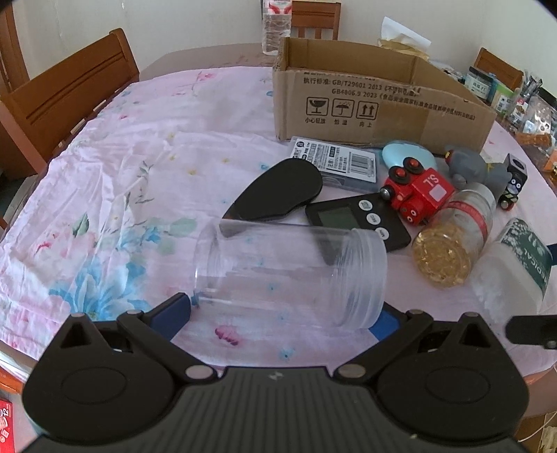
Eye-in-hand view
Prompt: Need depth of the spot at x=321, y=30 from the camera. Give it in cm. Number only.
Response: 95.9

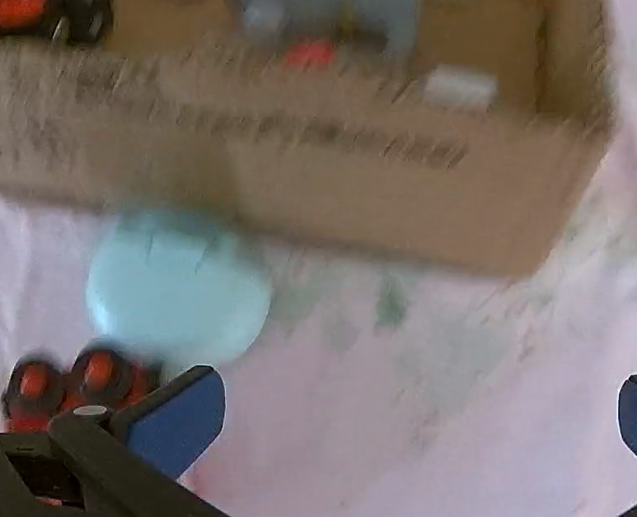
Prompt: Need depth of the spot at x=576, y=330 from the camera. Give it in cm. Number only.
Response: 18.8

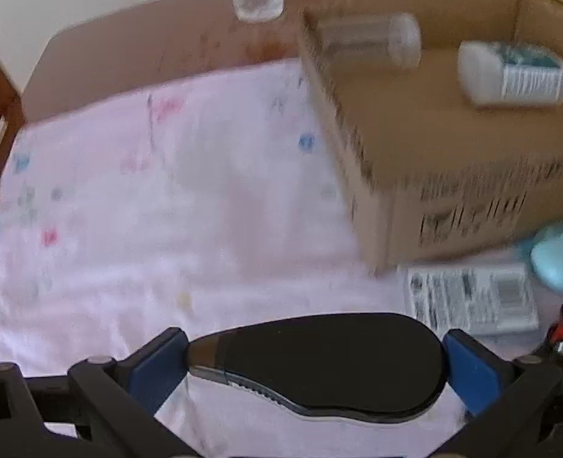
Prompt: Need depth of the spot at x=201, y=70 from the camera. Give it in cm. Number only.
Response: 45.0

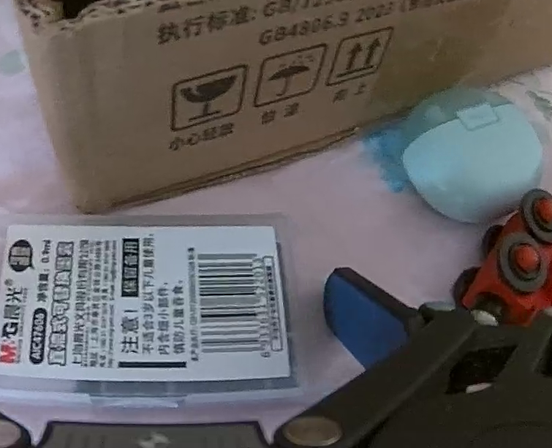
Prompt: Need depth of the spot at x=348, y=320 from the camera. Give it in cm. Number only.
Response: 13.5

